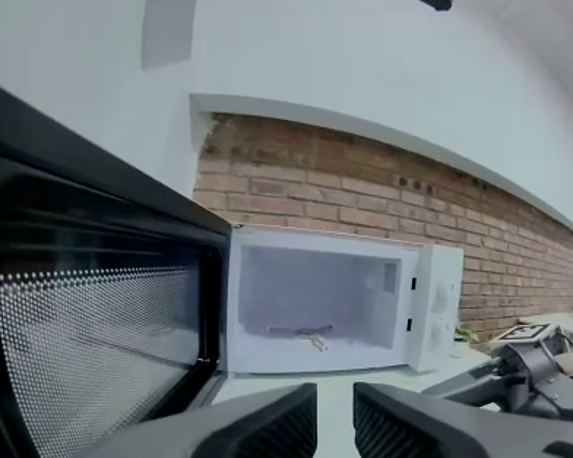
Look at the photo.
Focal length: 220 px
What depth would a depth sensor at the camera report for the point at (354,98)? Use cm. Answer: 64.7
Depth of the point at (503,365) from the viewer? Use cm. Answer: 11.4
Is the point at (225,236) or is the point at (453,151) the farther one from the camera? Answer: point at (453,151)
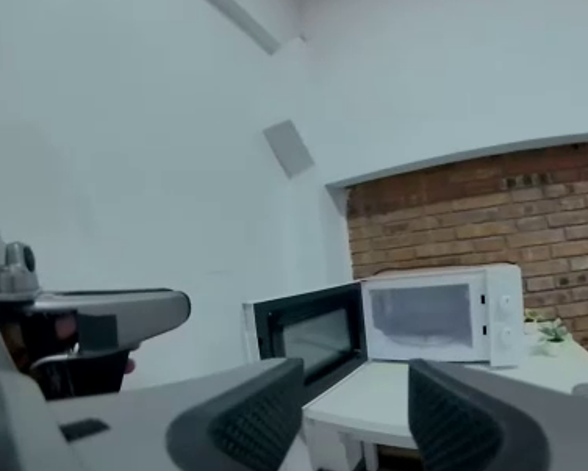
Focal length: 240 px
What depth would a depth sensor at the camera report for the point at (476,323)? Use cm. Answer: 43.7
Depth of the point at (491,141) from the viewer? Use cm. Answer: 59.5
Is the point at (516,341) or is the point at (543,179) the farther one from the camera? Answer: point at (543,179)
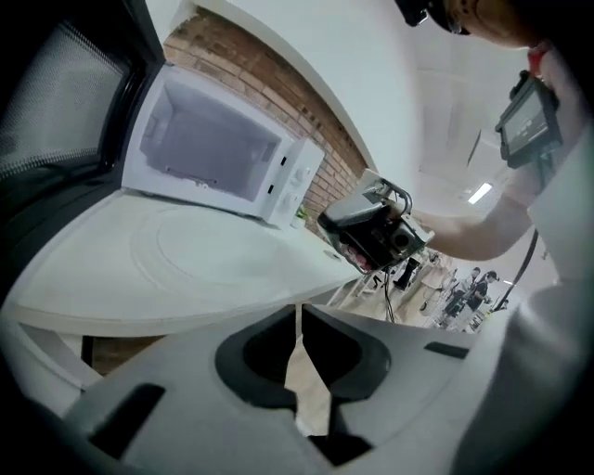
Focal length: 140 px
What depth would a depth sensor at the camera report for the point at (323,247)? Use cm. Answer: 49.0
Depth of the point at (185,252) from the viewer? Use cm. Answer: 15.6
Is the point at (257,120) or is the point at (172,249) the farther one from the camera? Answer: point at (257,120)
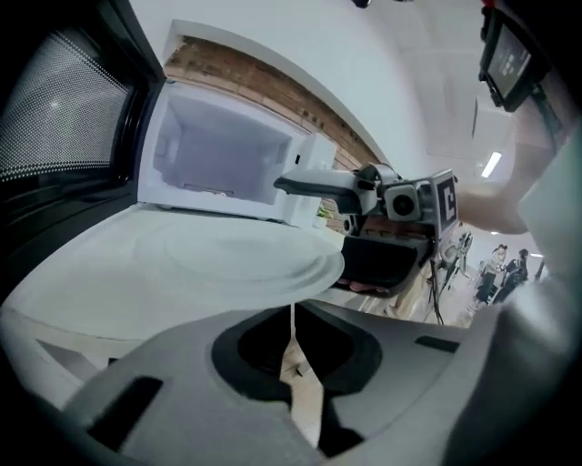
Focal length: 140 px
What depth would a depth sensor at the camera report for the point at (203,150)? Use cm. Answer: 39.4
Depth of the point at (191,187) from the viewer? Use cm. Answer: 33.6
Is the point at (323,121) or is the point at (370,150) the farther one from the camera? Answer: point at (370,150)
